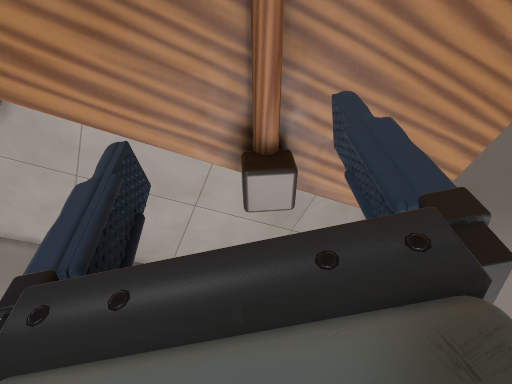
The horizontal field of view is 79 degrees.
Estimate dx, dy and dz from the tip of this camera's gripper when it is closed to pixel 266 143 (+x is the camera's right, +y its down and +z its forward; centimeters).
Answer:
(1.9, -1.6, 10.4)

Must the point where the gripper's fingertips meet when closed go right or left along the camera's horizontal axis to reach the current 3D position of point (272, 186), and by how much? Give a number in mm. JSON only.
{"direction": "right", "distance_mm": 24}

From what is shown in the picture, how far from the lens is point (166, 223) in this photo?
1.341 metres

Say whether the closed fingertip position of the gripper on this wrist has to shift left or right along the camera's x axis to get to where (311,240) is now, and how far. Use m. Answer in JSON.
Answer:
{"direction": "right", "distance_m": 0.022}

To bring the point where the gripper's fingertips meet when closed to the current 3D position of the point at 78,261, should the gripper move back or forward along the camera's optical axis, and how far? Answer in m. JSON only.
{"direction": "back", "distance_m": 0.060}

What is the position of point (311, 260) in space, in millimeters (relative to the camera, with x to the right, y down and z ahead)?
(11, 14, 62)

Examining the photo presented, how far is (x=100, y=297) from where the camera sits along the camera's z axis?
6.6cm

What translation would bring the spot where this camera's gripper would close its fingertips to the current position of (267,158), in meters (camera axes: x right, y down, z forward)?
(0.020, -0.004, 0.106)

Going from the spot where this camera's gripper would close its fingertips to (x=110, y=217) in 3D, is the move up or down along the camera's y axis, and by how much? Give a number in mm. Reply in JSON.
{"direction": "down", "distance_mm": 33}

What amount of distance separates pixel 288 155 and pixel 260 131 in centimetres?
3.1

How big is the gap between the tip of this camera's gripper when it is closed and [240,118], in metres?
0.117

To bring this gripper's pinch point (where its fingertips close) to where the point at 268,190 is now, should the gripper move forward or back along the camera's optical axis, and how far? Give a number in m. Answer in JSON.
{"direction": "forward", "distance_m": 0.104}

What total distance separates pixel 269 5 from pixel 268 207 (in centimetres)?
14.8

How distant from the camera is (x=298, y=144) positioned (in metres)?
0.283

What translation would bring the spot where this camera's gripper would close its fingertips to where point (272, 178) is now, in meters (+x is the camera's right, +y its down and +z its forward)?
(0.023, 0.013, 0.096)

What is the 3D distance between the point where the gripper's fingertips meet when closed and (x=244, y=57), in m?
0.110

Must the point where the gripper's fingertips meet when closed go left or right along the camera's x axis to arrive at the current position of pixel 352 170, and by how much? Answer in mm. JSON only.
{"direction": "right", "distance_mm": 50}

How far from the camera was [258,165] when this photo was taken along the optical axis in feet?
0.819

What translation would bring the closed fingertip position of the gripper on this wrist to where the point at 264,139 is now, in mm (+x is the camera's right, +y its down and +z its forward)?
(17, -19, 101)
